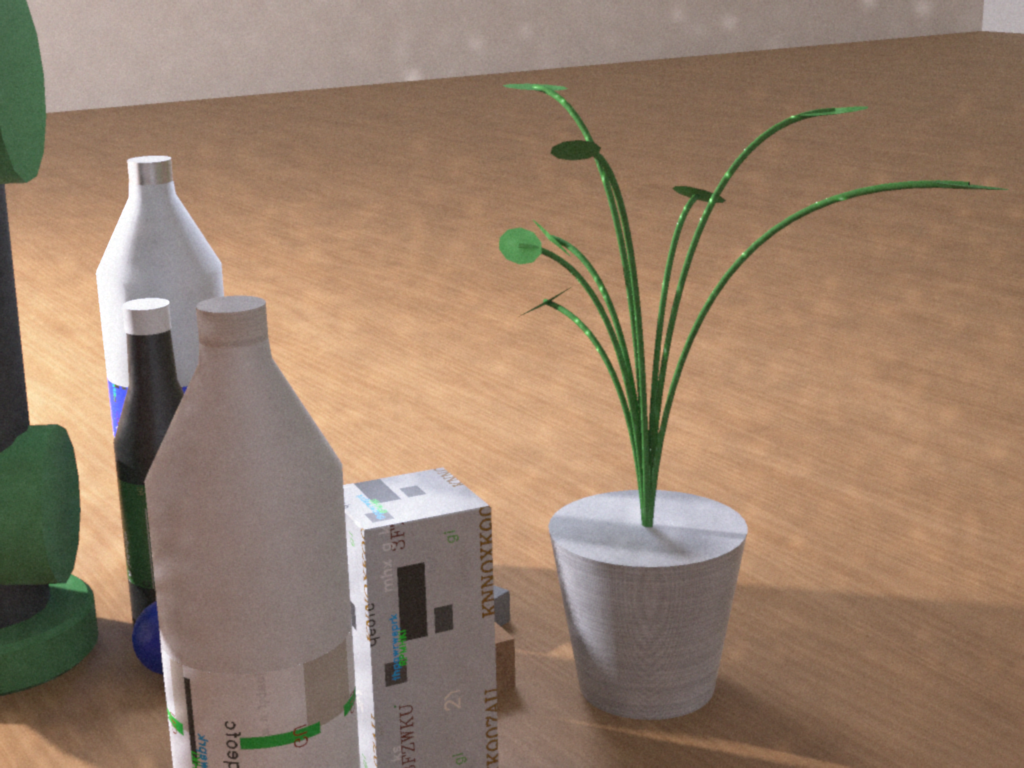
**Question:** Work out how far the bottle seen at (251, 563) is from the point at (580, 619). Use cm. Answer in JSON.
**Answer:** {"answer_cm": 31.3}

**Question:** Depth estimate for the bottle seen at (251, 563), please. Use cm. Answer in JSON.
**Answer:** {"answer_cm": 64.5}

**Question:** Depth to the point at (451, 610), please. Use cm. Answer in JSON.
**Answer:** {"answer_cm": 76.2}

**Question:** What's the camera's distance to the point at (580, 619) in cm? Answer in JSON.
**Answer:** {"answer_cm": 91.0}

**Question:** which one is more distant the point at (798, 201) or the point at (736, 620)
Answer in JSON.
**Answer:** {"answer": "point at (798, 201)"}

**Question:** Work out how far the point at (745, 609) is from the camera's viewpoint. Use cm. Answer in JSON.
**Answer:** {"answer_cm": 105.9}

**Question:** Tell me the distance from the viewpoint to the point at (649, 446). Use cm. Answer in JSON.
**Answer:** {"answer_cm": 91.4}

